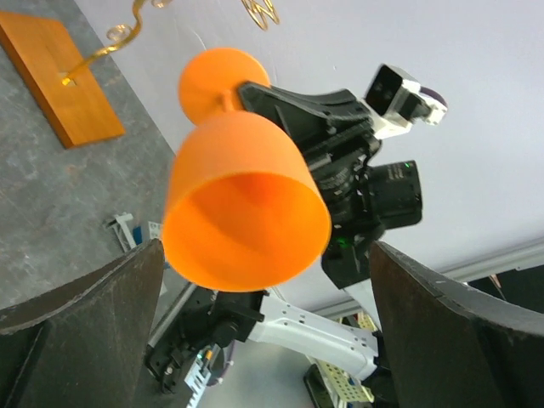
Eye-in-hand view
Query: the depth at the bowl at x=245, y=204? Give it in centimetres. Digits only.
Result: 21.2
Query: How far is the bowl at x=245, y=204 laterally from where the fingertips are? Give it in centimetres. Digits only. Positive means right.
Result: -1.2
